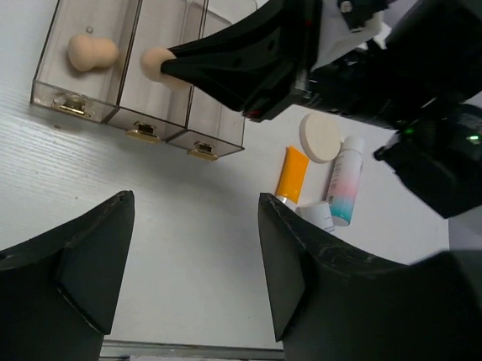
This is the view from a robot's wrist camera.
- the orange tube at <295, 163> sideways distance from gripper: Right 5.6 inches
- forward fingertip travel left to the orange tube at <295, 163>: 9.7 inches
